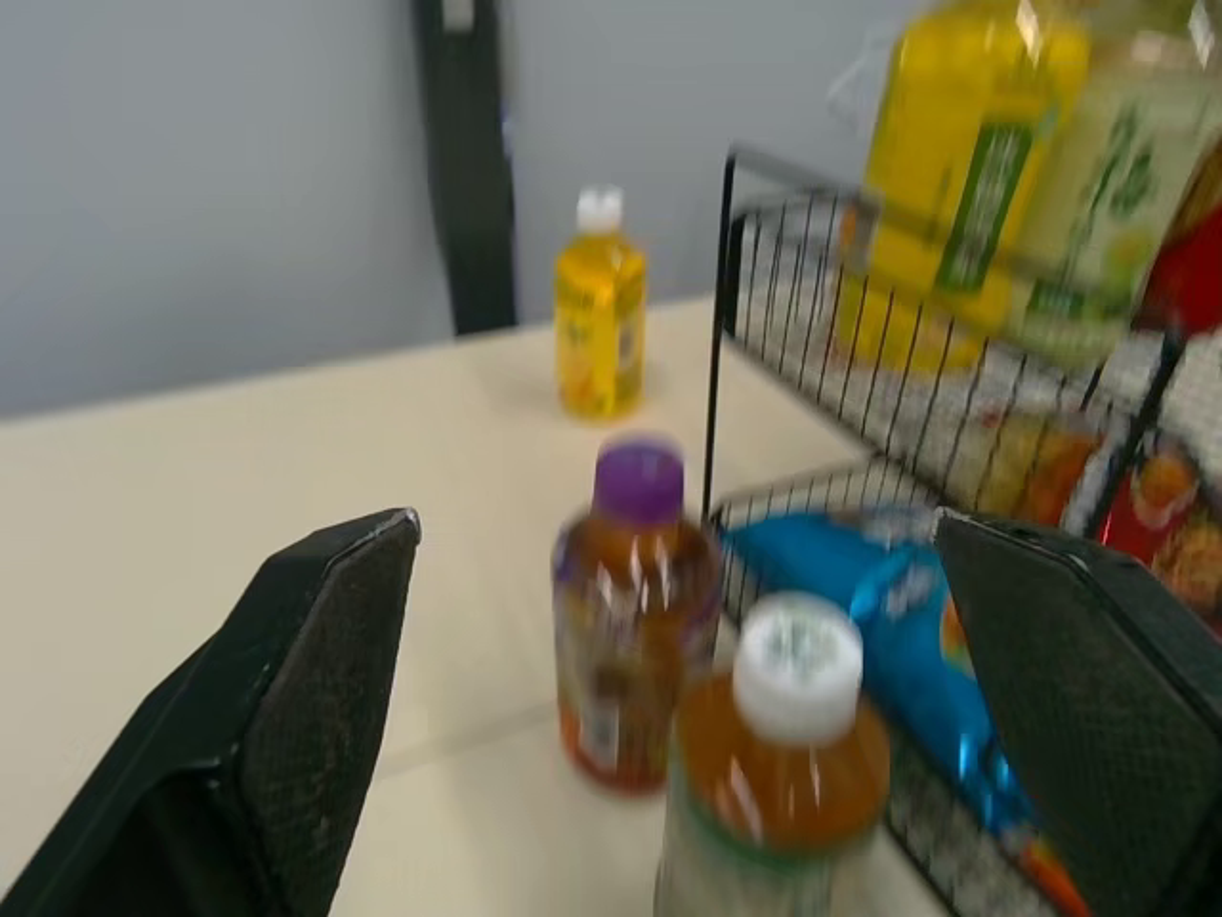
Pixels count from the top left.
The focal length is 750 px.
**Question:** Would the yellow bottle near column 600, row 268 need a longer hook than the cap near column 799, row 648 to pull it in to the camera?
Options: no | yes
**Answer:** yes

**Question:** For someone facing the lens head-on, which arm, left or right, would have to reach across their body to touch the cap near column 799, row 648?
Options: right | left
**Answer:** right

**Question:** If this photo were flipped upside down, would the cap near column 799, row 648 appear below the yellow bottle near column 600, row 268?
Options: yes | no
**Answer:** no

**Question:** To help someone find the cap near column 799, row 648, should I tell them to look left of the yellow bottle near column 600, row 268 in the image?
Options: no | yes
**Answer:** no

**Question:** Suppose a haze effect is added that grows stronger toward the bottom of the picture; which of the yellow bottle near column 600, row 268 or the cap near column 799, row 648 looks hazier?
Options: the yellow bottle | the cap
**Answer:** the cap

